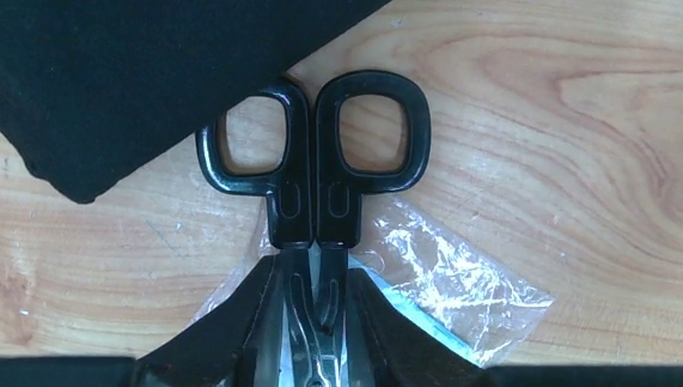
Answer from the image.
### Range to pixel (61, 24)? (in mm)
about 117 mm

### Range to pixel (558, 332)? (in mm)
about 158 mm

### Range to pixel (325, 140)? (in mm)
about 138 mm

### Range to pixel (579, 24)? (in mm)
about 136 mm

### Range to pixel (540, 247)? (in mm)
about 152 mm

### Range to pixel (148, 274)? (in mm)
about 153 mm

